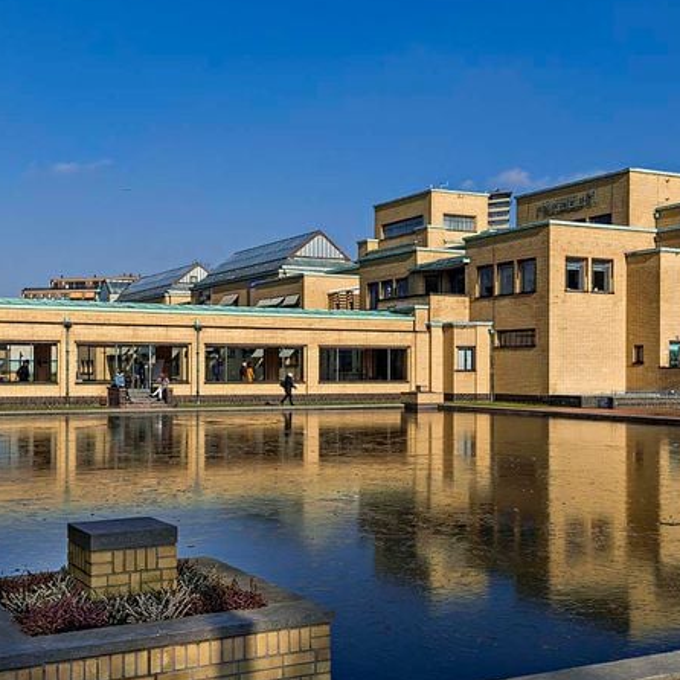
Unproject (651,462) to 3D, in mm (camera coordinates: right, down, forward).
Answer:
(7154, 2826, 21782)

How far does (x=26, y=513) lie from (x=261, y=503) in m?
3.58

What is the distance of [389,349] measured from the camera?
55.5 meters

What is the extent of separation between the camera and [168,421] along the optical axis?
37.2 m

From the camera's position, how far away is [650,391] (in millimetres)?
49791

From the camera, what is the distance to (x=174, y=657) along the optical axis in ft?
14.8

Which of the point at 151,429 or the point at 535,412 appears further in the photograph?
the point at 535,412

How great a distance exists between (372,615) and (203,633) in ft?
12.7

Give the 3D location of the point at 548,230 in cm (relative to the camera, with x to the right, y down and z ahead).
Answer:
(1065, -558, 4853)

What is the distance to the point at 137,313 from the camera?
48185mm

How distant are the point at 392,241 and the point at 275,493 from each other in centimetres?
6051

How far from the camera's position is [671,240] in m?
51.8

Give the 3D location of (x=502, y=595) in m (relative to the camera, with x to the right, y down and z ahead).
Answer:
(1.55, 2.45, 8.99)

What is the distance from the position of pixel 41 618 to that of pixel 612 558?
757cm

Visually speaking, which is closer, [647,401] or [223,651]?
[223,651]

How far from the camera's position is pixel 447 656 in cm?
707

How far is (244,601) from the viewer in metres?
5.12

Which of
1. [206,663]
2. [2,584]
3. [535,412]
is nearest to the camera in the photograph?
[206,663]

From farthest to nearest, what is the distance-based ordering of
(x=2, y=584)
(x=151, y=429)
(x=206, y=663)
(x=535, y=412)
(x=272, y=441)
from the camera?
1. (x=535, y=412)
2. (x=151, y=429)
3. (x=272, y=441)
4. (x=2, y=584)
5. (x=206, y=663)

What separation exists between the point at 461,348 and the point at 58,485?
39030mm

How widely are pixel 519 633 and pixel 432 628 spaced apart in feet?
2.32

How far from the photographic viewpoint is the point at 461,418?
4026 cm

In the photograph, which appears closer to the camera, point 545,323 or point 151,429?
point 151,429
